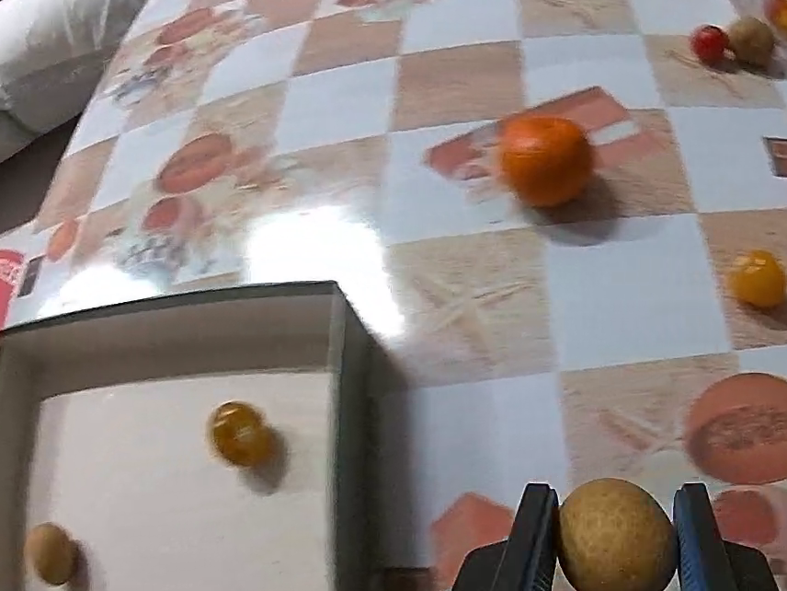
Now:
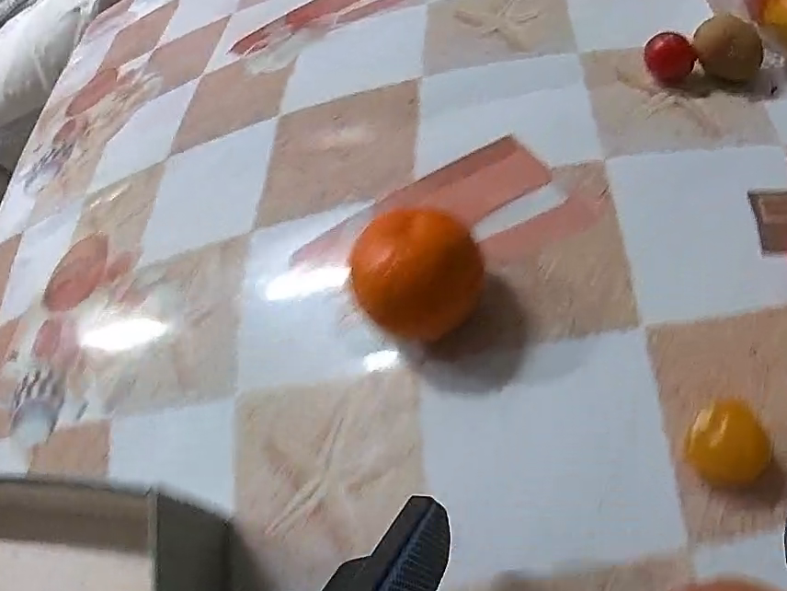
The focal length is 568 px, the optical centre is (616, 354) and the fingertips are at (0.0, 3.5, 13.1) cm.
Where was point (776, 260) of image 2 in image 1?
[784, 180]
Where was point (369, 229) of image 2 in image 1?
[514, 127]
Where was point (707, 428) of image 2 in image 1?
[745, 264]
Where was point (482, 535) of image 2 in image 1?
[588, 339]
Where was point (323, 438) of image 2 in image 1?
[462, 273]
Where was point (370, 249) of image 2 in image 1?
[519, 138]
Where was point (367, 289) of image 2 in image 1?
[514, 165]
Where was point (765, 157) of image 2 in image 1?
[776, 116]
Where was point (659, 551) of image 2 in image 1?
[712, 353]
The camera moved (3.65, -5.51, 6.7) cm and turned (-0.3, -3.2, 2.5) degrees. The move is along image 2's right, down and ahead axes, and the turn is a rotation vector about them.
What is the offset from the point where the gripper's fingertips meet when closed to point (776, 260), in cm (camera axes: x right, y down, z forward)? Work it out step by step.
Match in image 1: (784, 180)
Lens distortion: too large to triangulate
Depth by eye ≈ 17.4 cm
Right of the camera ≈ 5.1 cm
Down from the camera ≈ -3.0 cm
Offset = (right, down, depth) − fingertips = (5.1, -3.0, 17.4) − (0.0, 3.5, 13.1) = (5.1, -6.5, 4.3) cm
Between the fingers? no
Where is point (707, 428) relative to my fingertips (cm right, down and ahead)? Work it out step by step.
Match in image 1: (745, 264)
Lens distortion: small
With the camera's turn undone = (745, 264) rotated by (0.3, 3.2, -2.5) degrees = (775, 253)
Parallax in y = 253 − 428 = -175 px
Pixels from centre = 253 − 354 = -101 px
Depth = (focal length × move down − pixels from centre × move ahead) ÷ parallax = (568 × (-5.51) − (-101) × 6.7) ÷ (-175) = (-3129.68 − (-676.7)) ÷ (-175) = -2452.98 ÷ (-175) = 14.0 cm
Right of the camera = (x − centre x) × depth ÷ focal length = (707 − 616) × 14.0 ÷ 568 = 2.2 cm
Down from the camera = (y − centre y) × depth ÷ focal length = (428 − 354) × 14.0 ÷ 568 = 1.8 cm
Offset = (right, down, depth) − fingertips = (2.2, 1.8, 14.0) − (0.0, 3.5, 13.1) = (2.2, -1.7, 0.9) cm
Between the fingers? maybe
